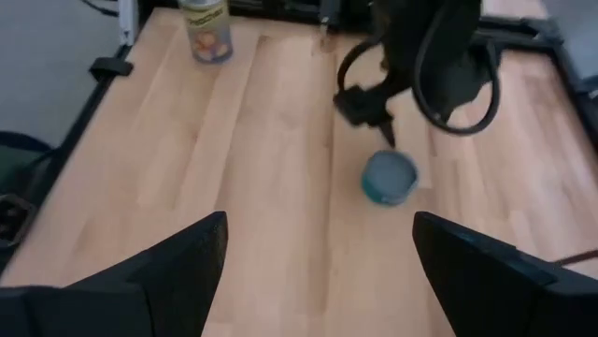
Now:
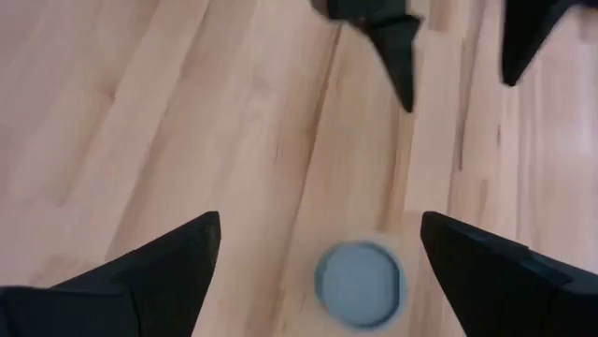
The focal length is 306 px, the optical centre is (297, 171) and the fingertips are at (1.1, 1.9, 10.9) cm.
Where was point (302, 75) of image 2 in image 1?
[315, 112]
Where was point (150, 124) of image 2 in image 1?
[223, 151]
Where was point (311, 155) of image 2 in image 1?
[332, 158]
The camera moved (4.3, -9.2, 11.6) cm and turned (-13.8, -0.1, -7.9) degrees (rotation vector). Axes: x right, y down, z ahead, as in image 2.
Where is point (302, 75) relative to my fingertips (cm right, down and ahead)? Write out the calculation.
In image 1: (315, 112)
Lens distortion: small
Corrected for the turn = (315, 112) rotated by (13.8, 0.1, 7.9) degrees = (331, 34)
Disparity in y = 34 − 75 = -41 px
Pixels from centre = 34 − 171 = -137 px
Depth = (focal length × move down − pixels from centre × move ahead) ÷ disparity = (306 × (-9.2) − (-137) × 11.6) ÷ (-41) = (-2815.2 − (-1589.2)) ÷ (-41) = -1226 ÷ (-41) = 29.9 cm
Right of the camera = (x − centre x) × depth ÷ focal length = (302 − 297) × 29.9 ÷ 306 = 0.5 cm
Down from the camera = (y − centre y) × depth ÷ focal length = (75 − 171) × 29.9 ÷ 306 = -9.4 cm
From the fingertips = (right, down, depth) − fingertips = (0.5, -9.4, 29.9) − (1.1, 1.9, 10.9) = (-0.6, -11.3, 19.0) cm
Between the fingers? no
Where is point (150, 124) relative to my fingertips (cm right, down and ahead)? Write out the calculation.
In image 1: (223, 151)
Lens distortion: small
Corrected for the turn = (223, 151) rotated by (13.8, 0.1, 7.9) degrees = (229, 64)
Disparity in x = 229 − 150 = 79 px
Pixels from centre = 229 − 297 = -68 px
Depth = (focal length × move right − pixels from centre × move ahead) ÷ disparity = (306 × 4.3 − (-68) × 11.6) ÷ 79 = (1315.8 − (-788.8)) ÷ 79 = 2104.6 ÷ 79 = 26.6 cm
Right of the camera = (x − centre x) × depth ÷ focal length = (150 − 297) × 26.6 ÷ 306 = -12.8 cm
Down from the camera = (y − centre y) × depth ÷ focal length = (124 − 171) × 26.6 ÷ 306 = -4.1 cm
From the fingertips = (right, down, depth) − fingertips = (-12.8, -4.1, 26.6) − (1.1, 1.9, 10.9) = (-13.9, -6.0, 15.7) cm
Between the fingers? no
